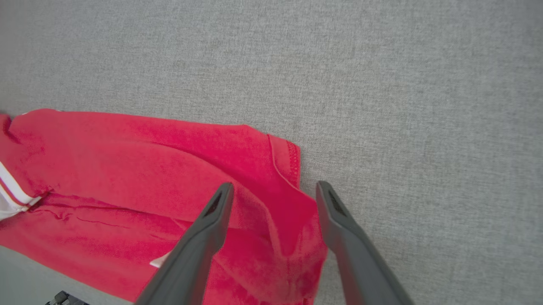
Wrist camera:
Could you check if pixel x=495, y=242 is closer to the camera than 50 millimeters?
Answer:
no
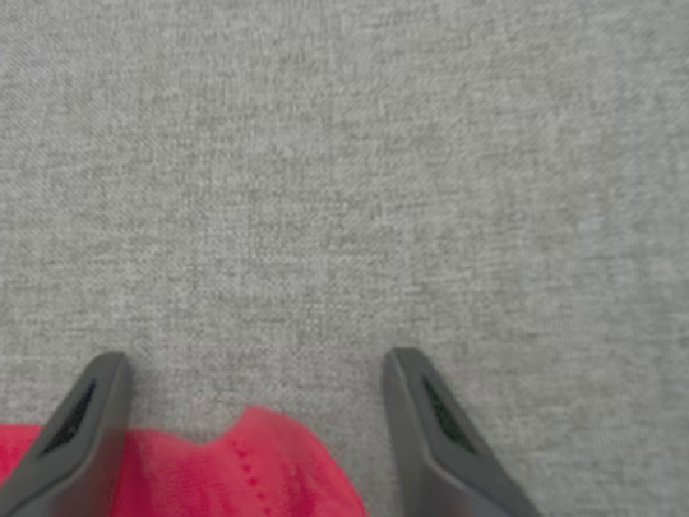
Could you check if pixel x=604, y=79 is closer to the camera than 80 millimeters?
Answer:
no
